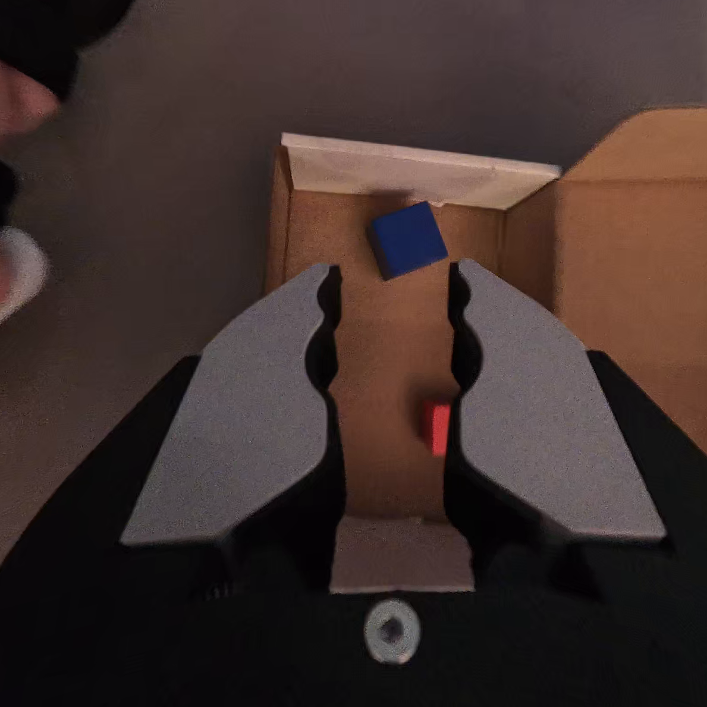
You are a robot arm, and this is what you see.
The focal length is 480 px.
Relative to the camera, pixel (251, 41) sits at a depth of 207 mm.
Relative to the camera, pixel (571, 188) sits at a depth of 164 mm.
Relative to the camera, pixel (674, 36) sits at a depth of 218 mm.
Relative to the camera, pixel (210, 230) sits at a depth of 212 mm.
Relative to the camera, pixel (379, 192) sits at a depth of 205 mm.
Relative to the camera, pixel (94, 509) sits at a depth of 73 mm.
